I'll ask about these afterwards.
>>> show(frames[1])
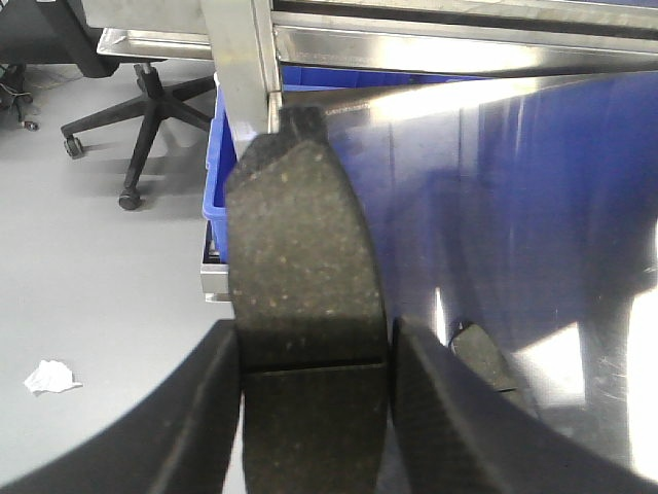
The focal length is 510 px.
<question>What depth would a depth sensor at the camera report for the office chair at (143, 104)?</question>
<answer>about 1.60 metres</answer>
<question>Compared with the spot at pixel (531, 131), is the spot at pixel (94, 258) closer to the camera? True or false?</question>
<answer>false</answer>
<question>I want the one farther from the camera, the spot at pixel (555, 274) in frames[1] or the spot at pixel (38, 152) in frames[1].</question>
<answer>the spot at pixel (38, 152) in frames[1]</answer>
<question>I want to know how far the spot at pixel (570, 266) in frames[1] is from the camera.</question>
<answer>about 0.39 metres</answer>
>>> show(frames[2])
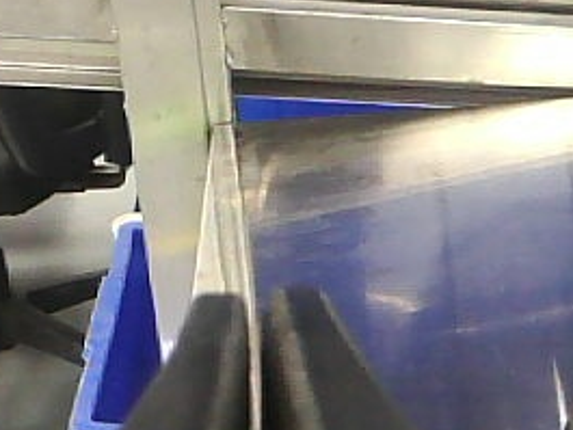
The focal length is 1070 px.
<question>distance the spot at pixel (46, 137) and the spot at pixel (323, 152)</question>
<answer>about 0.84 metres</answer>
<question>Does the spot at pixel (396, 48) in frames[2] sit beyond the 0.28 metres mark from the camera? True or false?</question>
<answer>true</answer>
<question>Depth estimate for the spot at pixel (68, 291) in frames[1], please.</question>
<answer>about 1.34 metres</answer>
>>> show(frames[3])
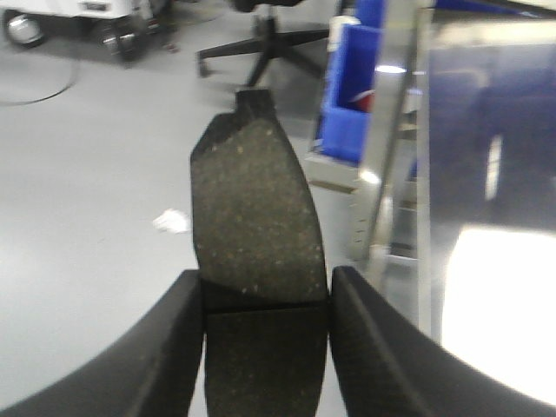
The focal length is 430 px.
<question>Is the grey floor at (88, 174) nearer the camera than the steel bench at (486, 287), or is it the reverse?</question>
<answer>the steel bench</answer>
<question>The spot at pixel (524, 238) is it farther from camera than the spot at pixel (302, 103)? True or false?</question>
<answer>false</answer>
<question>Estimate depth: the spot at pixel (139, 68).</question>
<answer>about 1.91 metres</answer>
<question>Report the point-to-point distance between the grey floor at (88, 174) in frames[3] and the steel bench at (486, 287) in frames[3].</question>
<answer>about 1.44 metres</answer>
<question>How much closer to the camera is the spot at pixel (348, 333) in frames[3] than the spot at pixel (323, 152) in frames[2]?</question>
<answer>0.50 metres</answer>
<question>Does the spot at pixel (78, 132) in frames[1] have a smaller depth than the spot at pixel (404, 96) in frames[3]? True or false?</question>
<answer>false</answer>
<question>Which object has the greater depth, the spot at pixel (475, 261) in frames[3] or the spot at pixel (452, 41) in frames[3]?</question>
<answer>the spot at pixel (452, 41) in frames[3]</answer>
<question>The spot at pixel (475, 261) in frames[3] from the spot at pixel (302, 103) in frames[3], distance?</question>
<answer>about 1.41 metres</answer>
